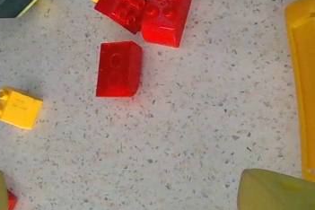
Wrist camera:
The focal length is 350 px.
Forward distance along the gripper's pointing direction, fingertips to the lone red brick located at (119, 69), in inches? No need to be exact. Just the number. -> 8
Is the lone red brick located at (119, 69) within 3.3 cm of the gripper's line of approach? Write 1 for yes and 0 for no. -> 0
